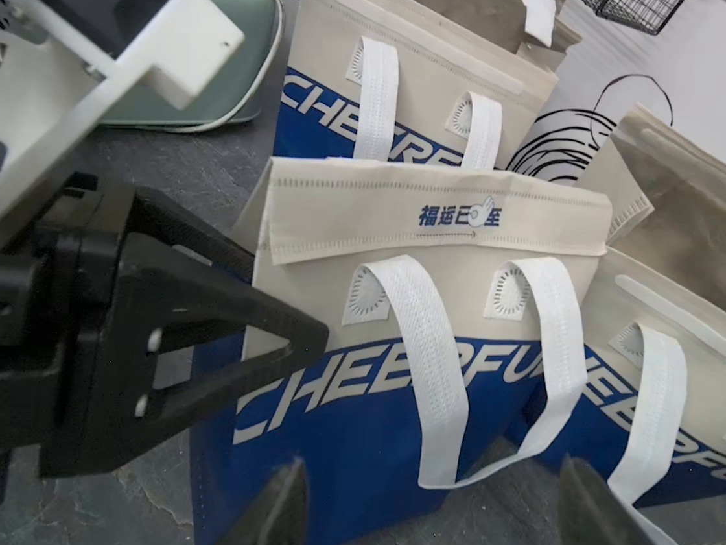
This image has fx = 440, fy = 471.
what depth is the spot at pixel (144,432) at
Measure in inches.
The spot at pixel (144,432) sits about 6.1 inches away.
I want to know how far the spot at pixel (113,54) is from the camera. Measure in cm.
The camera is 13.0 centimeters from the spot at pixel (113,54).
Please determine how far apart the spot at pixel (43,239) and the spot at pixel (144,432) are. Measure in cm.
About 6.2 centimeters.
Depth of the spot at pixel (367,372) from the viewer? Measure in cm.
Roughly 22.2 centimeters.
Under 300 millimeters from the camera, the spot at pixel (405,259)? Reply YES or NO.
YES
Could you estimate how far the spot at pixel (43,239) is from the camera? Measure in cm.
Roughly 13.4 centimeters from the viewpoint.
